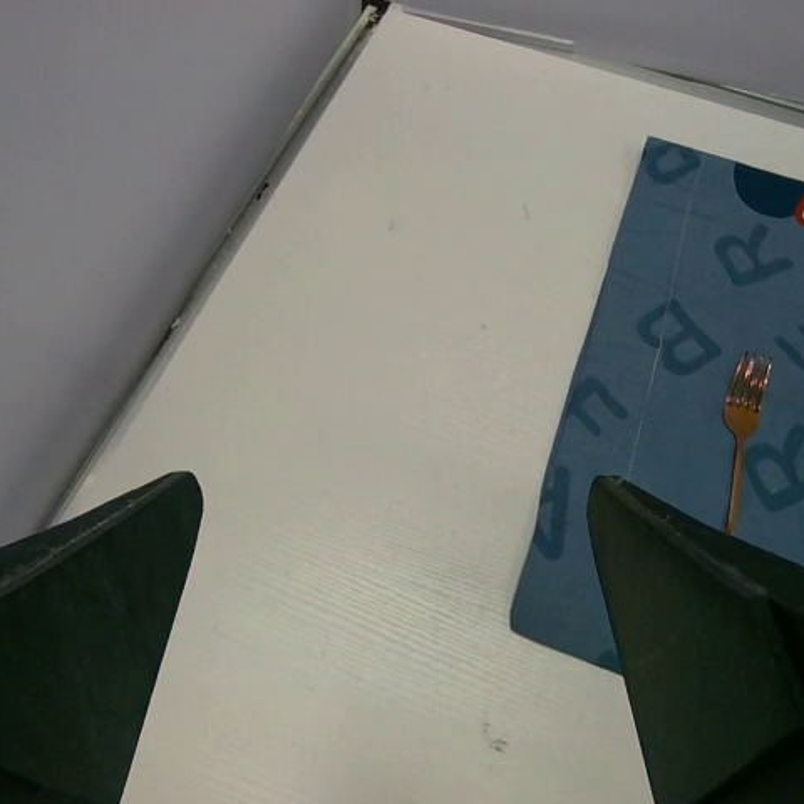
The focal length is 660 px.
For the fingers to line up with the blue cloth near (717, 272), the hand should shift 0.230 meters right.
For the fingers to line up with the fork, the hand should shift 0.232 meters right.
The remaining forward travel before the fingers are even with the blue cloth is 0.315 meters.
